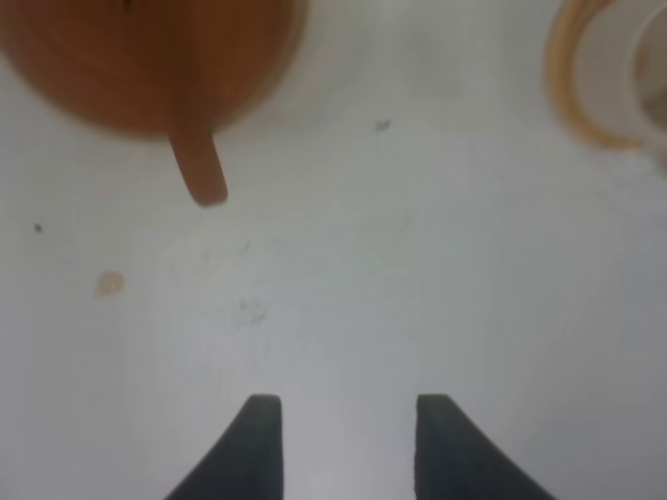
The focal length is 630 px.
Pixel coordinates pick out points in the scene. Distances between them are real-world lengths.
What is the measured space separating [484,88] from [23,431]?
23.2 centimetres

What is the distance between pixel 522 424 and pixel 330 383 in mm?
92

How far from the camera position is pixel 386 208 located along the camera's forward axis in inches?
10.05

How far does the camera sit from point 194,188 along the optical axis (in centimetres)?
24.3

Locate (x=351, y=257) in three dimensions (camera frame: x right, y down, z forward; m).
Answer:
(0.008, 0.004, 0.259)

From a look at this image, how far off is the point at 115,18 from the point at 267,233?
9.4 centimetres

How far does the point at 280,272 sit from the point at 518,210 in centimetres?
10.1

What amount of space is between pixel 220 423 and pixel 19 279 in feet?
0.327

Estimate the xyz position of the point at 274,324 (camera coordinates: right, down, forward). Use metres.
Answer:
(-0.024, 0.032, 0.263)

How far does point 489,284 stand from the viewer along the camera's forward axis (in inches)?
10.63

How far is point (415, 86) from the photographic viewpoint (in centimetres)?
24.3

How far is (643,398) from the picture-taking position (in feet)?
0.974

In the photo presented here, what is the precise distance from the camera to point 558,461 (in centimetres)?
30.1

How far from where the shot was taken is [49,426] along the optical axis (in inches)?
10.45

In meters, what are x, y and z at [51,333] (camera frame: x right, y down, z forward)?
(-0.111, 0.034, 0.253)

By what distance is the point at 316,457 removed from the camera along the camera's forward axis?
285mm

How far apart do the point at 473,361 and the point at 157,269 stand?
141mm

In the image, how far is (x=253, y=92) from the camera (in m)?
0.235
